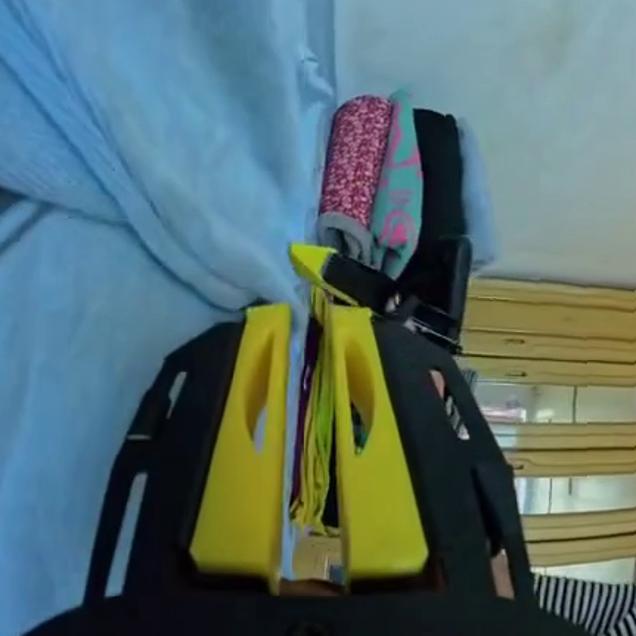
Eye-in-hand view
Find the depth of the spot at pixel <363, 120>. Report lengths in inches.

36.7

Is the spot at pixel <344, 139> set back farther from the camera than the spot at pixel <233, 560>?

Yep.

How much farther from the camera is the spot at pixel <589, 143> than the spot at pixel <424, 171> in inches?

7.5

